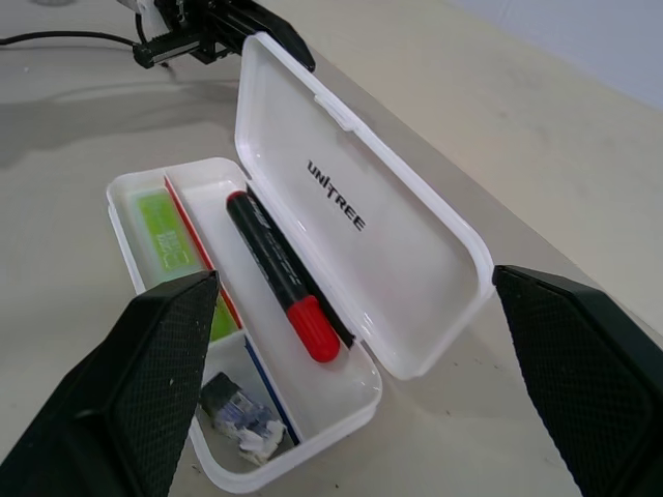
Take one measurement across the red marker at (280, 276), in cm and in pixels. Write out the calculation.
Physical size ≈ 1.6 cm
Endpoints: (269, 283), (294, 270)
Size in the image = √((294 − 269)² + (283 − 270)²) = 28 px
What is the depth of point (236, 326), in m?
0.205
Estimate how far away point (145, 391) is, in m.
0.063
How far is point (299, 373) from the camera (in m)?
0.206
